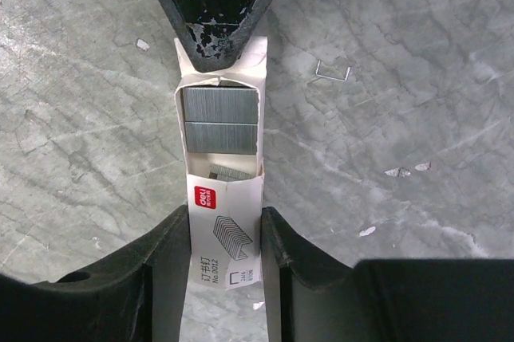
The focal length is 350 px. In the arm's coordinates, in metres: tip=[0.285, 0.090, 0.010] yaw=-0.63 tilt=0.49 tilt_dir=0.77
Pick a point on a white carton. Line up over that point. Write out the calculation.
White carton: at (225, 202)
Going straight down, the gripper lands at: (226, 214)
Gap right in the image ≈ -0.002 m
Gap up in the image ≈ 0.015 m
Image right, in the arm's axes = (cos(yaw), sin(yaw)) = (cos(-0.63), sin(-0.63)) = (0.808, -0.589)
Image up, in the arm's axes = (-sin(yaw), cos(yaw)) = (0.589, 0.808)
Move = gap right × image right + gap up × image up = -0.002 × (0.808, -0.589) + 0.015 × (0.589, 0.808) = (0.007, 0.013) m
Target = tip + move = (0.285, 0.090) + (0.007, 0.013) = (0.292, 0.103) m
Distance to move = √(0.007² + 0.013²) = 0.015 m
Lined up before the move (within 0.02 m)? 0.015 < 0.02, so yes
